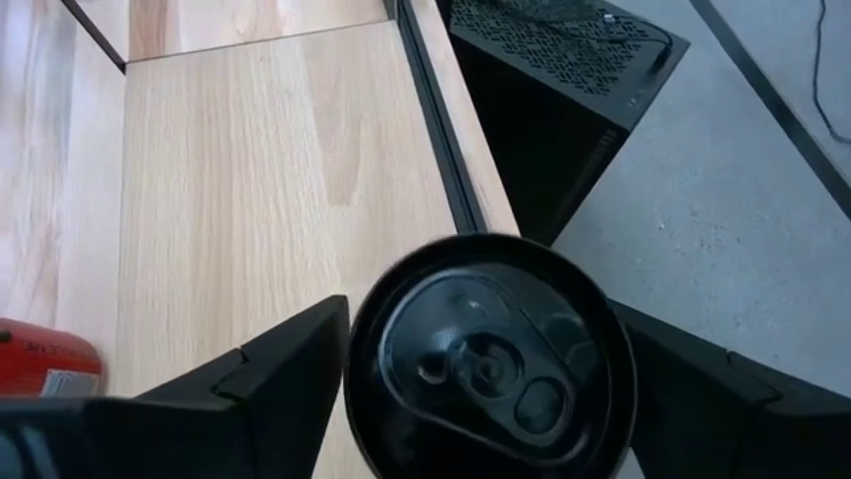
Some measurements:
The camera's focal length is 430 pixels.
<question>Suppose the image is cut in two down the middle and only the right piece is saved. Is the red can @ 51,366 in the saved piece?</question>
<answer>no</answer>
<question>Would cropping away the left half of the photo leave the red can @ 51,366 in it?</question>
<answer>no</answer>
